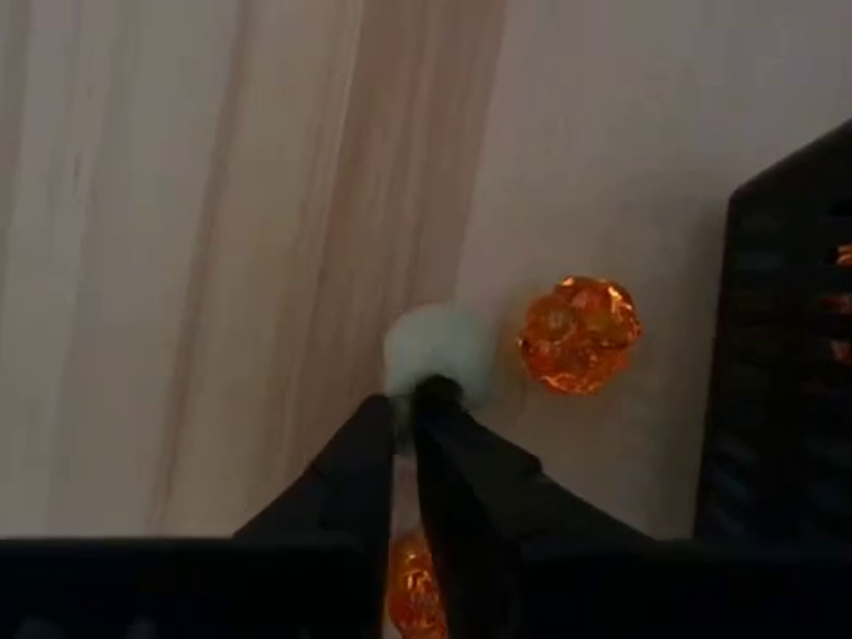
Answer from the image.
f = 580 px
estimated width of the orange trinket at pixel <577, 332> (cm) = 2.0
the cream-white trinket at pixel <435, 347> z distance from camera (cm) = 10.9
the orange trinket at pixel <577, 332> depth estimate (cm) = 10.5
